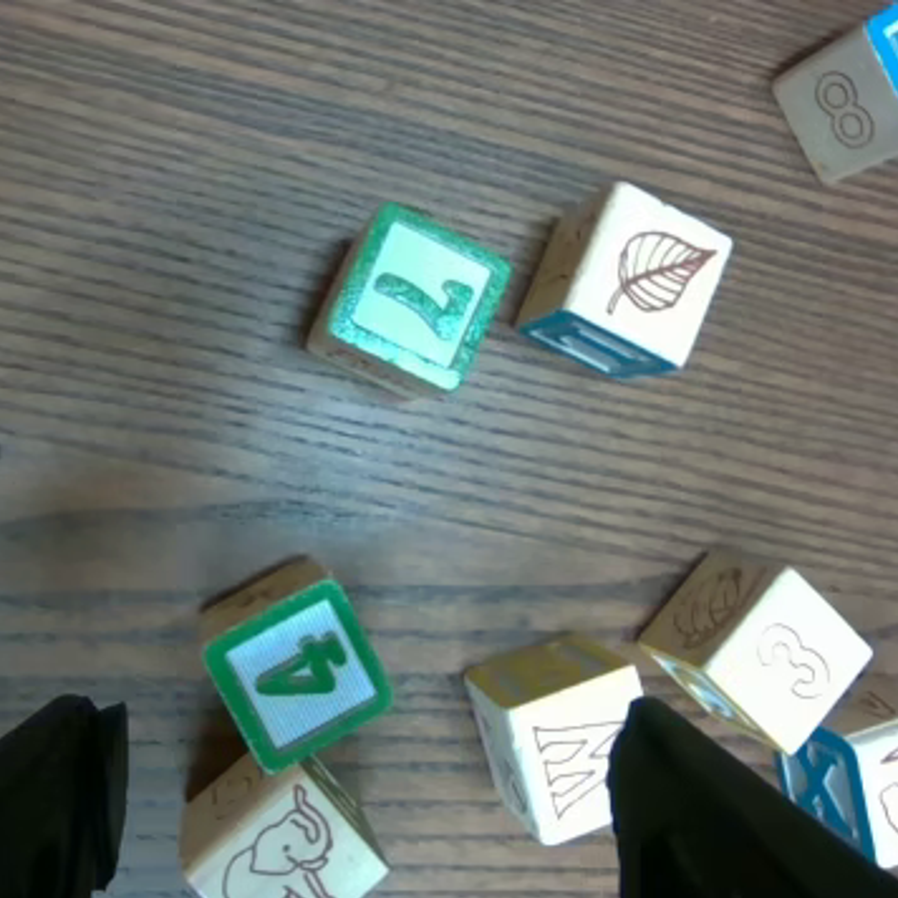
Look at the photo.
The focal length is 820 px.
Q1. If a scanner moves across this frame right to left, which of the elephant drawing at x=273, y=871 or the elephant cube at x=884, y=773 gets scanned earlier?
A1. the elephant cube

Q2. In standard image pixel coordinates, would the check x(the elephant cube at x=884, y=773) < x(the elephant drawing) pass?
A2. no

